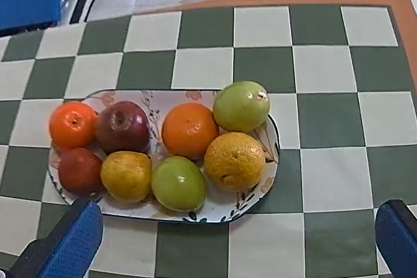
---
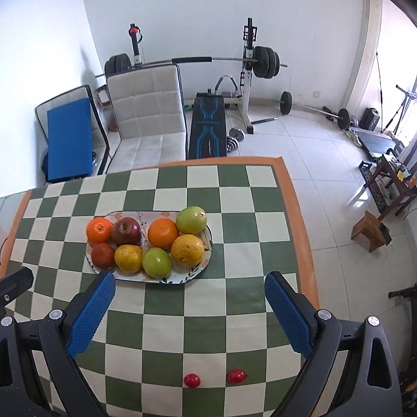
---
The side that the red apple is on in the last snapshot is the left.
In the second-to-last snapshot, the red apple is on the left.
